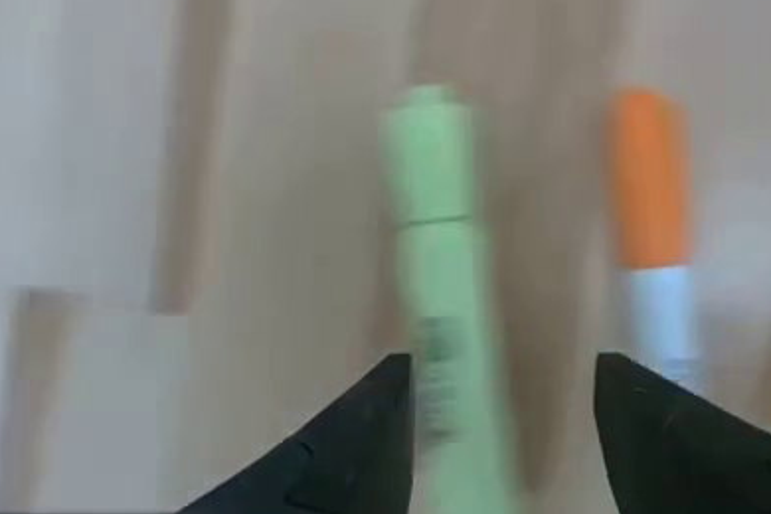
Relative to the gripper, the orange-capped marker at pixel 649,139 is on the right.
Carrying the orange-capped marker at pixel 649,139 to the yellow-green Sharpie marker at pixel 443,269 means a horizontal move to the left in the frame.
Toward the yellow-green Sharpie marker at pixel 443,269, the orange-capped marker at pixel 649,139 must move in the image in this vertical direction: down.
